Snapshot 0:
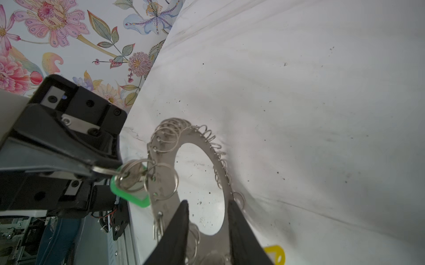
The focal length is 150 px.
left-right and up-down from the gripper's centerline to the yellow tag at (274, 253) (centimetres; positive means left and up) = [-7.0, -9.0]
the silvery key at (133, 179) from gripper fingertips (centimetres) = 4.9
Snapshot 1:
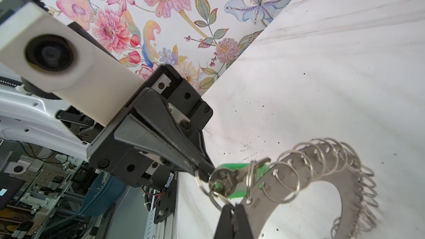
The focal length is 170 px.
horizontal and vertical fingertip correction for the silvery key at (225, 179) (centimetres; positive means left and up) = [0.3, 0.5]
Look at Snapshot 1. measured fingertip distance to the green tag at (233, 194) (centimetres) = 1.7
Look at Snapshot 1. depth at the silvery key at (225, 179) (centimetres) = 10.9
